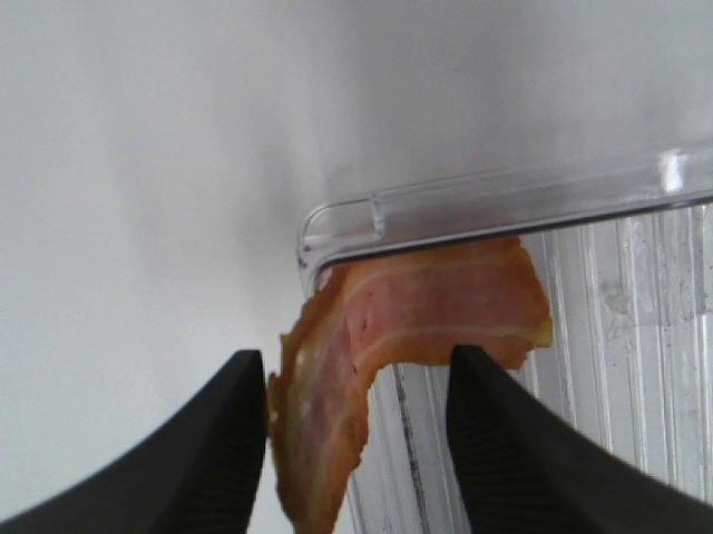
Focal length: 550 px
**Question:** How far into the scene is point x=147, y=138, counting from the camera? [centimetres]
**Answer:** The camera is 17.5 cm from point x=147, y=138.

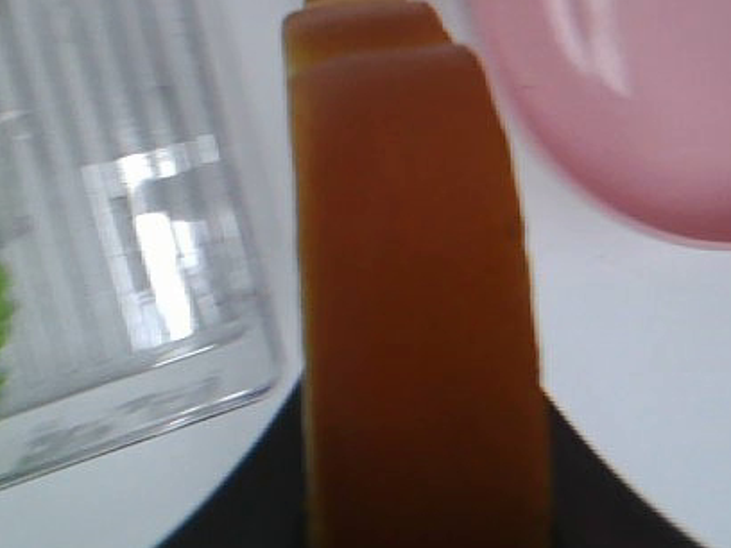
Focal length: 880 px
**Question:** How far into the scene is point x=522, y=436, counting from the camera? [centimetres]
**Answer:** The camera is 7.3 cm from point x=522, y=436.

